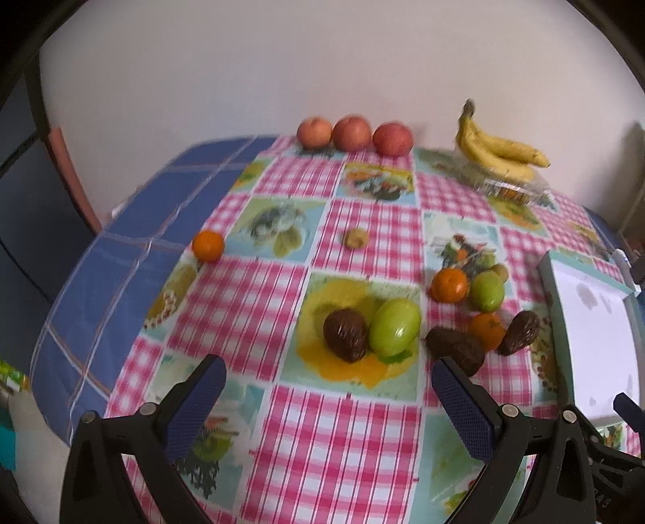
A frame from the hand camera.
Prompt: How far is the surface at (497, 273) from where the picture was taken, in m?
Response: 0.226 meters

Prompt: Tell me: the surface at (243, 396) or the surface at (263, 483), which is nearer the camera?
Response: the surface at (263, 483)

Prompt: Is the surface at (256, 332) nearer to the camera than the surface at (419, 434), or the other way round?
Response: the surface at (419, 434)

